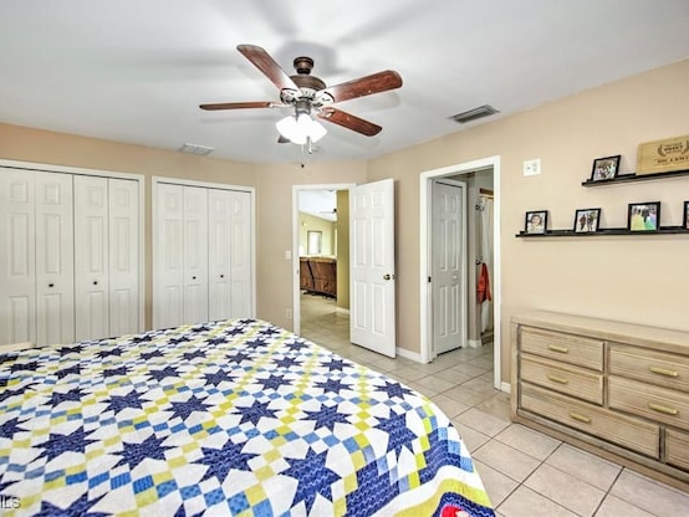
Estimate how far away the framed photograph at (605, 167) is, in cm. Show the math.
Edges: (591, 168), (619, 168)
Real size ~ 19.0 cm
Size in pixels = 619 - 591 = 28 px
Focal length ~ 330 px
Distance from the camera = focal length * real size / size in pixels = 330 * 19.0 / 28 = 223.9 cm
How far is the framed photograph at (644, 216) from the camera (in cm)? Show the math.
Edges: (627, 216), (660, 216)
Real size ~ 20.7 cm
Size in pixels = 660 - 627 = 33 px
Distance from the camera = focal length * real size / size in pixels = 330 * 20.7 / 33 = 207.0 cm
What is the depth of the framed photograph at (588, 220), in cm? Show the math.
Edges: (574, 220), (600, 220)
Real size ~ 18.6 cm
Size in pixels = 600 - 574 = 26 px
Distance from the camera = focal length * real size / size in pixels = 330 * 18.6 / 26 = 236.1 cm
